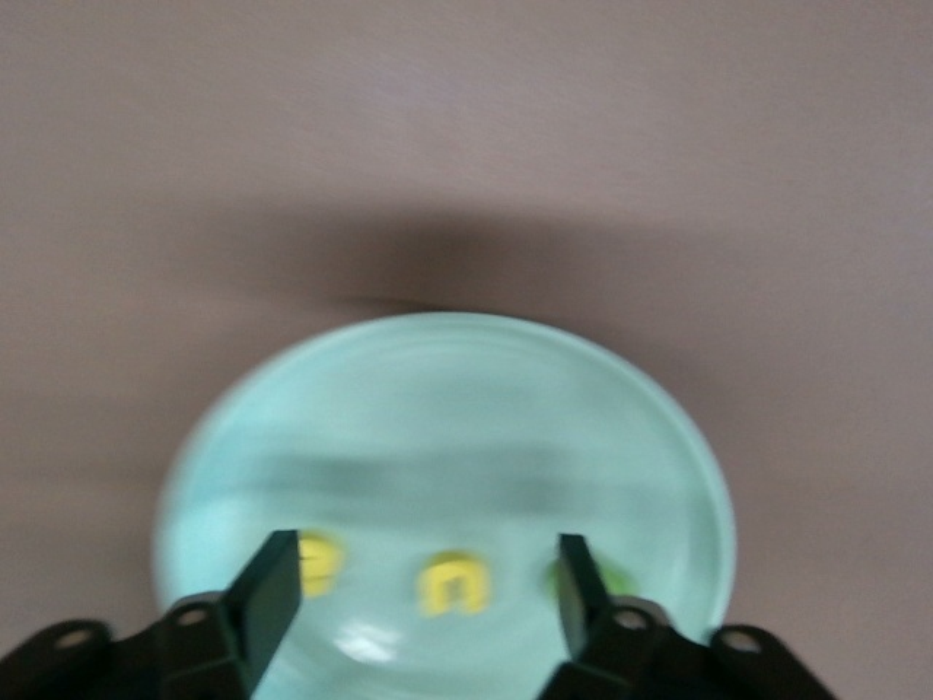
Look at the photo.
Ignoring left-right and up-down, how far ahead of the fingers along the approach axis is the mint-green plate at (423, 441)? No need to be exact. roughly 5 centimetres
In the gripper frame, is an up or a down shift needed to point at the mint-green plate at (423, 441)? up
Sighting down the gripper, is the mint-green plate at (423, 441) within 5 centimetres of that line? yes
